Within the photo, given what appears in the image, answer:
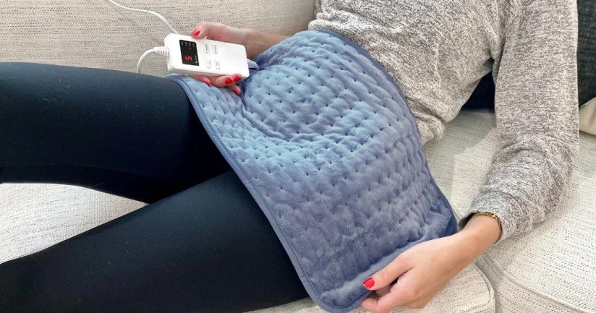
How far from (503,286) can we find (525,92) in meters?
0.34

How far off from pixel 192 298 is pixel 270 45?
1.87 feet

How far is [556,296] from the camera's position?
77 centimetres

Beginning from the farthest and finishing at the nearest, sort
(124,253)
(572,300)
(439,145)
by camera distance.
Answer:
(439,145), (572,300), (124,253)

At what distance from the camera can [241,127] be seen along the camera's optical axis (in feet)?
2.59

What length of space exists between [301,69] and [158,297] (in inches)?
17.1

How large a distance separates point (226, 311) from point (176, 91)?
343 millimetres

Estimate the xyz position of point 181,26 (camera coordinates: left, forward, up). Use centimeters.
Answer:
(23, 101, 26)

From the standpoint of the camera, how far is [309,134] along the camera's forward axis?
792mm

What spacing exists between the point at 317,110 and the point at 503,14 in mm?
395

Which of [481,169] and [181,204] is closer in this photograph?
[181,204]

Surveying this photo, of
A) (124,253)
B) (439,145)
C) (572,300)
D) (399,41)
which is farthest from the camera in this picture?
(439,145)

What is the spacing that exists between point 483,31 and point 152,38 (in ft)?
2.06

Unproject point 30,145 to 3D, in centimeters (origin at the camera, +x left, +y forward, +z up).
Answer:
(34, 64, 1)

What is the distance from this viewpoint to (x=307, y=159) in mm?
733

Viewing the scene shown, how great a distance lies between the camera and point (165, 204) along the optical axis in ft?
2.26

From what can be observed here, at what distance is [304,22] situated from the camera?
114cm

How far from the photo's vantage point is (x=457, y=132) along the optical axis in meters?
1.10

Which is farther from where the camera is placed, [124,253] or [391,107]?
[391,107]

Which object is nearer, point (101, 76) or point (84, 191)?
point (101, 76)

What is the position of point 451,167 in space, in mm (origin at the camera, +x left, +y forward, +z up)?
(-312, 1013, -22)

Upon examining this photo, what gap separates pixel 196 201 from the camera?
0.70 m

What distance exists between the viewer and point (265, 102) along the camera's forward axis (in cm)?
83
